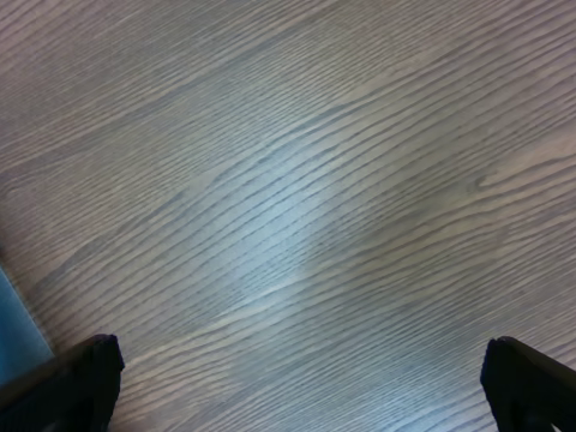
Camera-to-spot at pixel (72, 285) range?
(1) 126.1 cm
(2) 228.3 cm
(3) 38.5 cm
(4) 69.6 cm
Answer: (3)
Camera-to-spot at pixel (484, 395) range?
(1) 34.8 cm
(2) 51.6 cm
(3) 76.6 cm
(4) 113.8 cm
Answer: (1)
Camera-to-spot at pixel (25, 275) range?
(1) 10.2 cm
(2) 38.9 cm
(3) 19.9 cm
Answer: (2)
